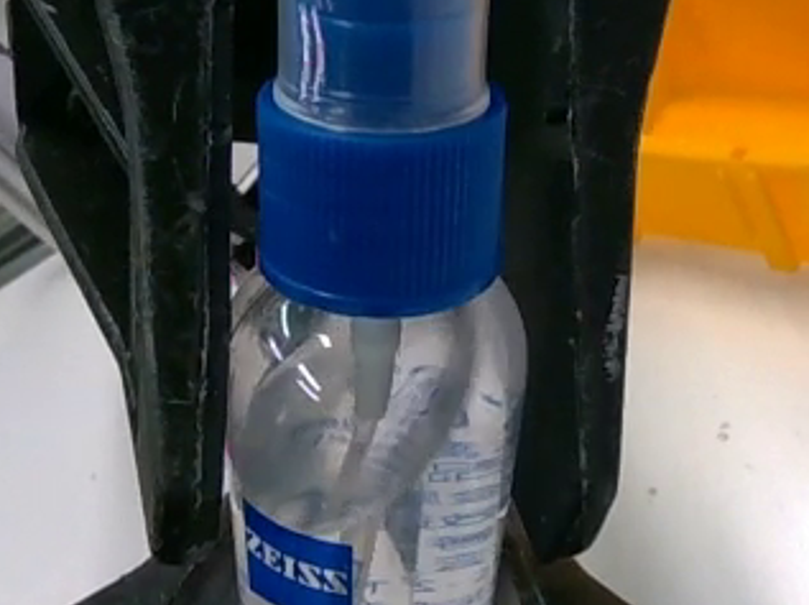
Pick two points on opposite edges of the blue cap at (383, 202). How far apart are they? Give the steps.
True size ≈ 2.1 cm
Edges: (260, 201), (500, 203)
Size in the image = √((500 - 260)² + (203 - 201)²) = 240 px
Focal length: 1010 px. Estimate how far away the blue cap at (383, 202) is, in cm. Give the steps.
Distance = focal length · true size / size in the image = 1010 · 2.1 / 240 = 8.8 cm
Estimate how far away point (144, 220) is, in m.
0.095
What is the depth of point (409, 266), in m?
0.084
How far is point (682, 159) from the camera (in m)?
0.432
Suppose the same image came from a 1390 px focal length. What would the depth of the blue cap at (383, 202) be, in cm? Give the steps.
Distance = focal length · true size / size in the image = 1390 · 2.1 / 240 = 12.2 cm
